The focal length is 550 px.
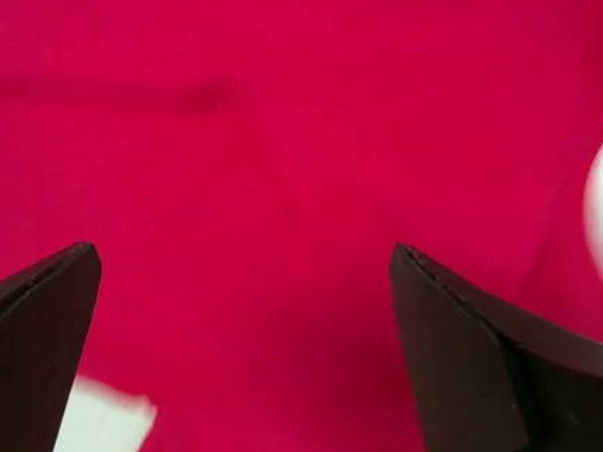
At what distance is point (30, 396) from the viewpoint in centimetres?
10.5

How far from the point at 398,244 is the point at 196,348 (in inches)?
8.97

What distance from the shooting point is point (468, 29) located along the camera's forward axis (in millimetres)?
287

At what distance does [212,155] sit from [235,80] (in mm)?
48

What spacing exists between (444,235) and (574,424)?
0.23 m

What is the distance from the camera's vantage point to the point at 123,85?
1.127 feet

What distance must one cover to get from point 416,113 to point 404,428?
0.577ft

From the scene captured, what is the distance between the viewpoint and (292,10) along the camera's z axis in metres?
0.31

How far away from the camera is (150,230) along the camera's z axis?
1.151 feet

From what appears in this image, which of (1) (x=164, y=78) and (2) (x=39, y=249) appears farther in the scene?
(2) (x=39, y=249)

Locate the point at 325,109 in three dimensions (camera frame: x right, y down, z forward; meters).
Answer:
(0.014, -0.066, 0.309)

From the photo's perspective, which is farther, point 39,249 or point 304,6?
point 39,249

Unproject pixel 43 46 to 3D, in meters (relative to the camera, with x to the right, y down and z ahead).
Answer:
(-0.177, -0.123, 0.358)

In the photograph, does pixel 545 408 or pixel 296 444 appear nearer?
pixel 545 408

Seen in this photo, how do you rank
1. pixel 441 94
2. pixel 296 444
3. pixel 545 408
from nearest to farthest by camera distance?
pixel 545 408 < pixel 441 94 < pixel 296 444

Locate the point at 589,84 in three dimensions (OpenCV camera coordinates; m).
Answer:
(0.143, -0.071, 0.275)

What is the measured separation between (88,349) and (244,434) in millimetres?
123

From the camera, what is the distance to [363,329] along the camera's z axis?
1.040 ft

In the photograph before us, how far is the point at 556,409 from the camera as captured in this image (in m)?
0.07

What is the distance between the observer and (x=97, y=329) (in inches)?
14.54

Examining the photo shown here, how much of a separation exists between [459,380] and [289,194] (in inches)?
8.95

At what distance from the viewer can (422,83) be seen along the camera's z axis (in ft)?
0.97

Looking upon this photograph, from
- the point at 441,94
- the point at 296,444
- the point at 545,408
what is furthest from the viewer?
the point at 296,444
